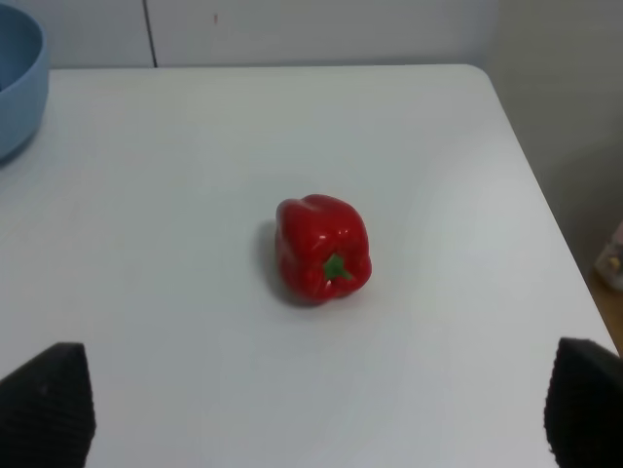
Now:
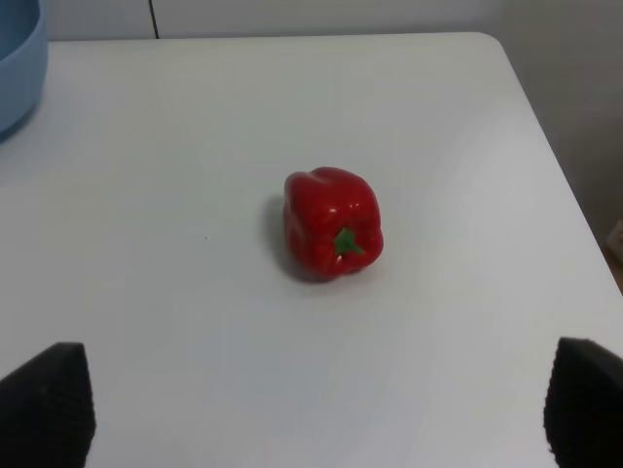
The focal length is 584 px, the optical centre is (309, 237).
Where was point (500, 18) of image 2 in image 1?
[487, 50]
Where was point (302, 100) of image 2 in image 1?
[294, 128]
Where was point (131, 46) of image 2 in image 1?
[130, 74]
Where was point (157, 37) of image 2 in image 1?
[154, 66]
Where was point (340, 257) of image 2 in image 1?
[329, 282]
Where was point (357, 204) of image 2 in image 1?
[346, 231]
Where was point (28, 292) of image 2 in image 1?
[25, 315]
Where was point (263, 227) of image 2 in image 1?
[255, 252]
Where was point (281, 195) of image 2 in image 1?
[273, 222]
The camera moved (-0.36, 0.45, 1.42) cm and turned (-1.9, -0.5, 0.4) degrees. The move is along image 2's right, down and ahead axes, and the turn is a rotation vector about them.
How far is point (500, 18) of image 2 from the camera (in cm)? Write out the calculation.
In image 1: (487, 50)
Lens distortion: small
Without the rotation = (487, 50) rotated by (1.9, 0.5, -0.4) degrees = (493, 27)
Parallax in y = 27 - 18 = 9 px, too small to triangulate
Depth by eye ≈ 66.9 cm
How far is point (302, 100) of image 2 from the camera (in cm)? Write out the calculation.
In image 1: (294, 128)
Lens distortion: small
Without the rotation = (294, 128) rotated by (1.9, 0.5, -0.4) degrees = (298, 108)
Parallax in y = 108 - 100 = 8 px, too small to triangulate
Depth by eye ≈ 58.5 cm
